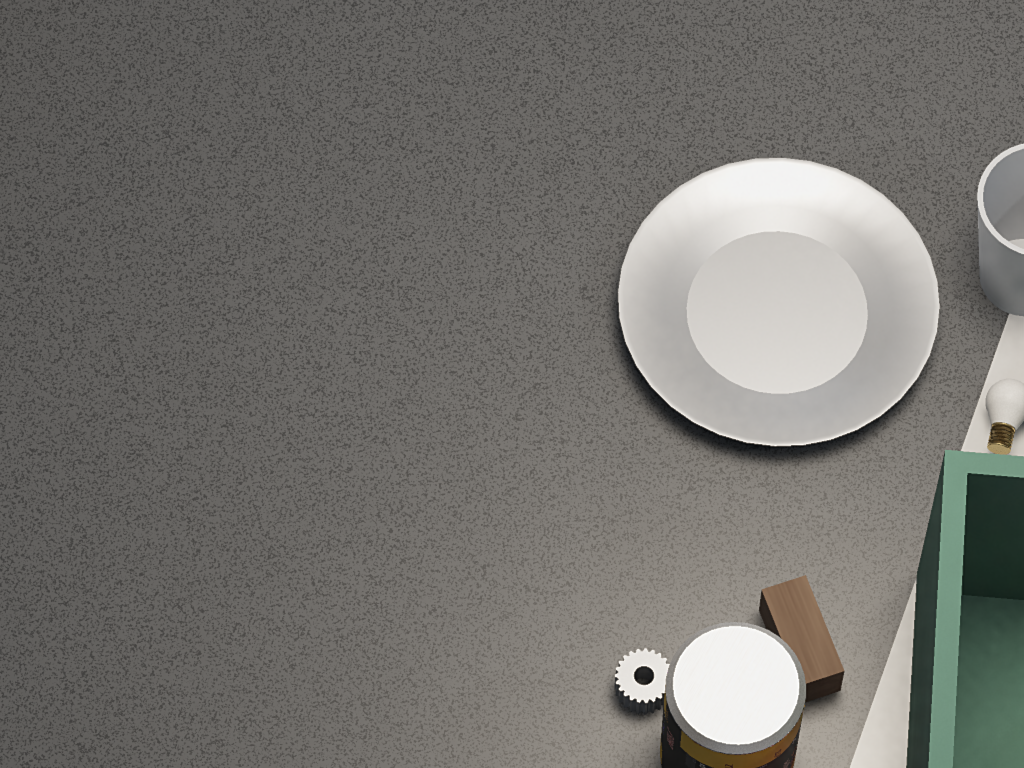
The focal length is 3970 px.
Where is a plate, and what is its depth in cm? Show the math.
Position in the image: (778, 301)
Opposite edges: (619, 302), (938, 302)
Size in pixels = 938 - 619 = 319 px
Physical size: about 18.3 cm
Depth = focal length * physical size / size in pixels = 3970 * 18.3 / 319 = 227.7 cm
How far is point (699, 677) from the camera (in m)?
2.084
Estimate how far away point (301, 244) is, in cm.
231.7
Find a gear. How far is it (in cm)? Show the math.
Position in the image: (636, 671)
Opposite edges: (636, 712), (645, 649)
Size in pixels = sqrt((645 - 636)^2 + (712 - 649)^2) = 64 px
Physical size: about 3.5 cm
Depth = focal length * physical size / size in pixels = 3970 * 3.5 / 64 = 217.1 cm
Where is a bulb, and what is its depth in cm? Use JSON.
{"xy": [1004, 413], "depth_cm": 224.3}
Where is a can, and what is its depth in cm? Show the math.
Position in the image: (732, 700)
Opposite edges: (664, 695), (805, 695)
Size in pixels = 805 - 664 = 141 px
Physical size: about 7.4 cm
Depth = focal length * physical size / size in pixels = 3970 * 7.4 / 141 = 208.4 cm
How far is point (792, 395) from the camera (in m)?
2.269
